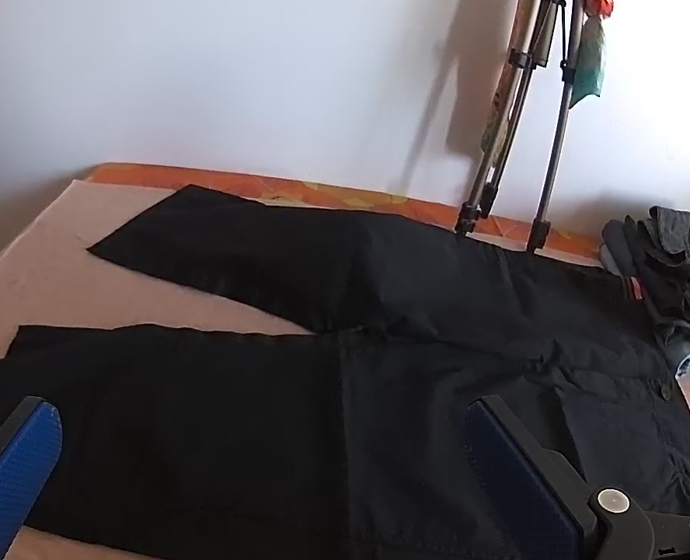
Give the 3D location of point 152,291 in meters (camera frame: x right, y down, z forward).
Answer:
(-0.184, 0.012, 0.441)

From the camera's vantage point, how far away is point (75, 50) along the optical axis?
558mm

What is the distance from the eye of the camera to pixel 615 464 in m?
0.344

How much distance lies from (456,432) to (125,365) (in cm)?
25.9

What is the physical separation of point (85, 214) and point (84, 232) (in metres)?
0.043

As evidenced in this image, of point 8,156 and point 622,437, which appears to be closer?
point 622,437

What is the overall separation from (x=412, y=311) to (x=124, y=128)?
49.6 centimetres

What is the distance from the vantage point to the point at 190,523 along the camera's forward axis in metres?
0.255

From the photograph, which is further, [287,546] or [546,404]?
[546,404]

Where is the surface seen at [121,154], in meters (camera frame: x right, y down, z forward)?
(-0.329, -0.188, 0.653)

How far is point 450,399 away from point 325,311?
0.134 meters

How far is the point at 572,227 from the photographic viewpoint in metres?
0.730

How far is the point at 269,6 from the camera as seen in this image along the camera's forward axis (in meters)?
0.541

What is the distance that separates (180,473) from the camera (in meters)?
0.282

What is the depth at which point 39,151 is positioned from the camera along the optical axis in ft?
2.110

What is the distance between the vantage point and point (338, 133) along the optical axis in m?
0.640

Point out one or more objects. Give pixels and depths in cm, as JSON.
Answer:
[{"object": "pink blanket", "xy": [179, 297], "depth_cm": 44.1}]

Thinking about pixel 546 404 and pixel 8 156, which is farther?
pixel 8 156
